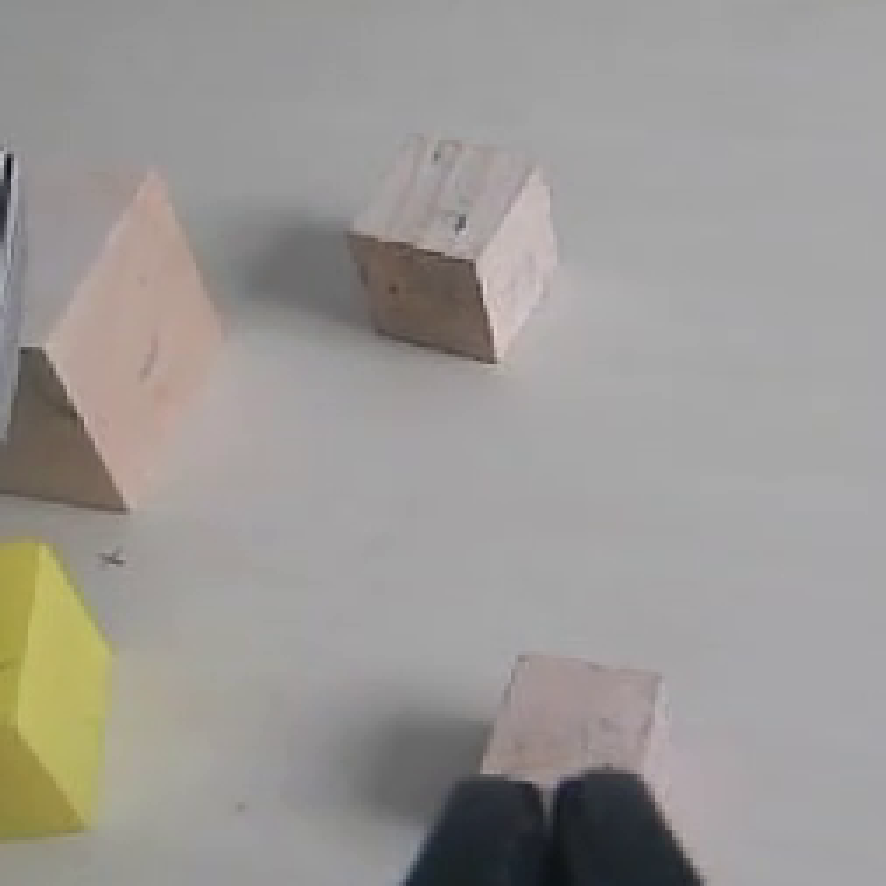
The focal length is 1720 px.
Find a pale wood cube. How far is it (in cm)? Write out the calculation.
Position in the image: (450, 239)
Endpoints: (429, 343), (480, 146)
Size in the image = √((480 - 429)² + (343 - 146)²) = 203 px
True size ≈ 6.7 cm
Distance from the camera = focal length × true size / size in the image = 1720 × 6.7 / 203 = 56.8 cm
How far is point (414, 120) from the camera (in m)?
0.663
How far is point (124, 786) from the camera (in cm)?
49.2
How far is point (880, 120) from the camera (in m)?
0.625
